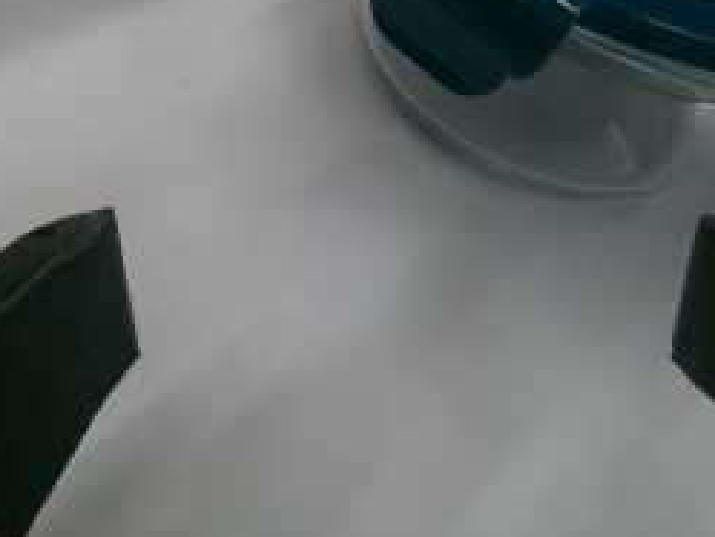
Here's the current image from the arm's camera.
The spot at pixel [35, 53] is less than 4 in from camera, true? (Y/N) N.
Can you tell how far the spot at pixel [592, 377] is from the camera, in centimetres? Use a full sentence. The camera sees the spot at pixel [592, 377] at a depth of 15.0 cm.
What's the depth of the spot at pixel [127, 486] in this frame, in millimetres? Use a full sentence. The spot at pixel [127, 486] sits 115 mm from the camera.
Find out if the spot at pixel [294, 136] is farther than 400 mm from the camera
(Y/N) N.
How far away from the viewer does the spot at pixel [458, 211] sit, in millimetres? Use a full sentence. The spot at pixel [458, 211] appears at a camera distance of 167 mm.
